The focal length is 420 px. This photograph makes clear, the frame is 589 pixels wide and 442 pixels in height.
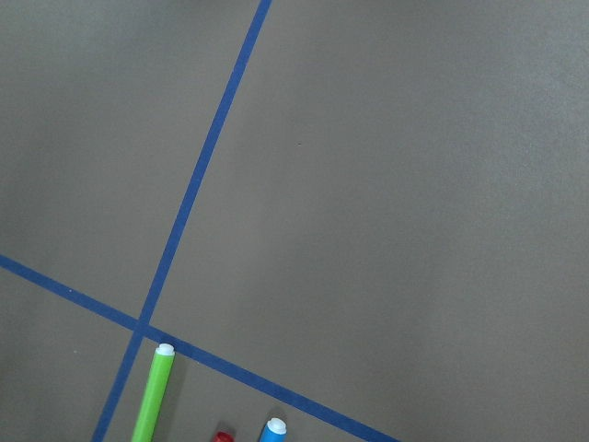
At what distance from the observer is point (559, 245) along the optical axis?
29.6 cm

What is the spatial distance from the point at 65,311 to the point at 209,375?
142 millimetres

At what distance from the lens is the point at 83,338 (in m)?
0.359

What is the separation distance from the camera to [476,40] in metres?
0.326

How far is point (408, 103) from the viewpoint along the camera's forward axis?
330 millimetres

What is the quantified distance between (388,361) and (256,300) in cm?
10.9

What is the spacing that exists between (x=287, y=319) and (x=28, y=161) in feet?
0.933

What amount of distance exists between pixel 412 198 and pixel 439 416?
15.6cm

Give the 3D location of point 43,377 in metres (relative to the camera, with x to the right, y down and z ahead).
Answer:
(-0.215, 0.135, 0.362)

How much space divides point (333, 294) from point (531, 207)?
155mm

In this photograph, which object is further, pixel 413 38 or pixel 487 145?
pixel 413 38

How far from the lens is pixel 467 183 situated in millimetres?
314

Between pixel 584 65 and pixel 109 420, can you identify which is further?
pixel 109 420

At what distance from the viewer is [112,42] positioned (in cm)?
39.5

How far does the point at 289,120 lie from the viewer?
0.349m

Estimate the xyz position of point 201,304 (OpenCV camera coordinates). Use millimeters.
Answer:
(-76, 68, 342)

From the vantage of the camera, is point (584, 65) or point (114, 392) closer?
point (584, 65)

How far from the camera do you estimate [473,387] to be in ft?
0.966

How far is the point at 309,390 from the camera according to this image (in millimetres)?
316

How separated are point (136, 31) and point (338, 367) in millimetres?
343

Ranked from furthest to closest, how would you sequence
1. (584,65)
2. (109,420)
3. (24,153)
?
(24,153), (109,420), (584,65)

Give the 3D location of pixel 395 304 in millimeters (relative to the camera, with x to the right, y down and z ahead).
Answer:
(74, 62, 312)

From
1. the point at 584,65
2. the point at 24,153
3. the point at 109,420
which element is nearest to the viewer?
the point at 584,65
